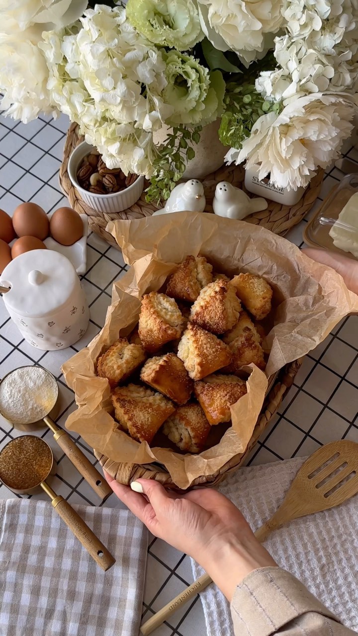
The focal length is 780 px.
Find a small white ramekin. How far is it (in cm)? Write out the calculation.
Pixel: (102, 199)
Endpoints: (68, 161), (130, 206)
Span in pixels = sqrt((130 - 68)**2 + (206 - 161)**2) = 77 px
Physical span ~ 10.5 cm
Depth = focal length * physical span / span in pixels = 780 * 10.5 / 77 = 106.4 cm
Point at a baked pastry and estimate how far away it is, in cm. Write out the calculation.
Pixel: (140, 411)
Endpoints: (112, 393), (161, 424)
Span in pixels = sqrt((161 - 112)**2 + (424 - 393)**2) = 58 px
Physical span ~ 6.8 cm
Depth = focal length * physical span / span in pixels = 780 * 6.8 / 58 = 91.4 cm
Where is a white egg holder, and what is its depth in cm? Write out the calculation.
Pixel: (70, 250)
Endpoints: (14, 238), (86, 252)
Span in pixels = sqrt((86 - 14)**2 + (252 - 238)**2) = 73 px
Physical span ~ 10.2 cm
Depth = focal length * physical span / span in pixels = 780 * 10.2 / 73 = 109.0 cm
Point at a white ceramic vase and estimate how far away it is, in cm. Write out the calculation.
Pixel: (203, 151)
Endpoints: (153, 134), (223, 159)
Span in pixels = sqrt((223 - 153)**2 + (159 - 134)**2) = 74 px
Physical span ~ 9.9 cm
Depth = focal length * physical span / span in pixels = 780 * 9.9 / 74 = 104.4 cm
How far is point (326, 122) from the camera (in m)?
0.817
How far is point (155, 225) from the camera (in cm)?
96.9
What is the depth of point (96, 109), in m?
0.821
